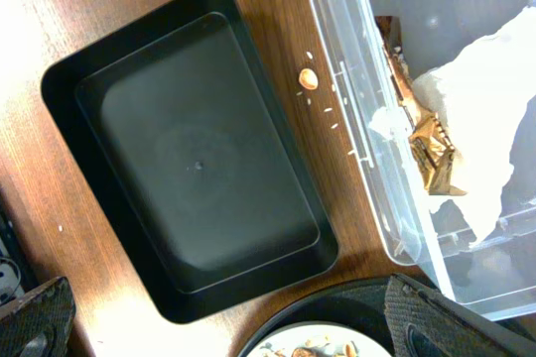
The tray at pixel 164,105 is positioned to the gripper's left.
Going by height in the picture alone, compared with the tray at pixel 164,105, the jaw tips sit lower.
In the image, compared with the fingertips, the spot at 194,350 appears lower.
